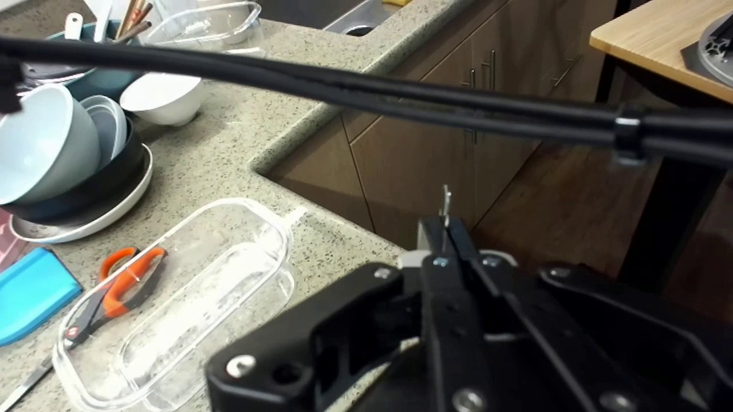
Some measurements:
> Please report the distance between the lens and the wood floor seen at (x=549, y=217). Give it in centimeters. No need to be exact.
around 144cm
> Is the surface at (x=184, y=252) more than 27cm from where the picture was taken? Write 1 for yes and 0 for no.
1
> What distance separates the surface at (x=607, y=47) from the camera, in centimeters? No need to be exact.
around 67cm
> Would the surface at (x=178, y=337) be farther from the viewpoint than the surface at (x=666, y=65)? Write 1 for yes and 0 for no.
0
